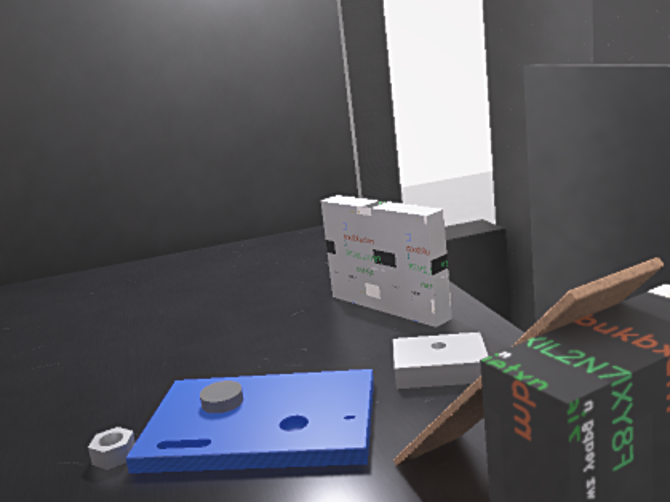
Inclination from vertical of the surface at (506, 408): 0 degrees
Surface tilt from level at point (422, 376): 90 degrees
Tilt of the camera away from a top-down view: 73 degrees
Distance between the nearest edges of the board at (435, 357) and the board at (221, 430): 0.7 in
